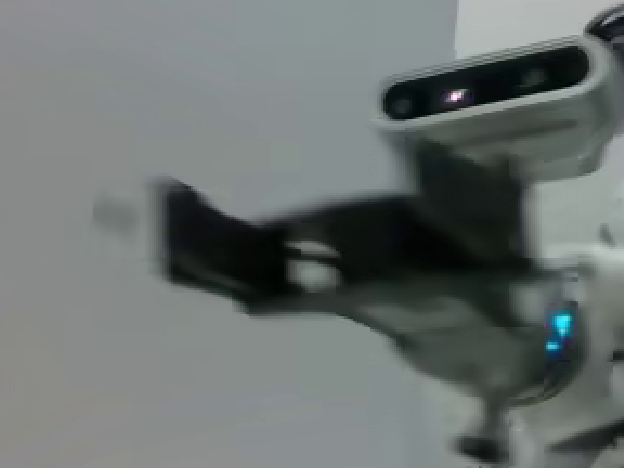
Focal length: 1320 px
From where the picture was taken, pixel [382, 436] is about 82cm away.
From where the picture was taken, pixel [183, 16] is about 83cm away.
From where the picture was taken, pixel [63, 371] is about 84cm away.
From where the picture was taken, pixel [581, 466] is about 190cm away.
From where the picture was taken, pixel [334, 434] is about 82cm away.
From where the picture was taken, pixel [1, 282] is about 84cm away.
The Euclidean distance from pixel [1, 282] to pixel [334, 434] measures 24cm.
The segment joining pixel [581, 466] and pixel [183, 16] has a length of 125cm.
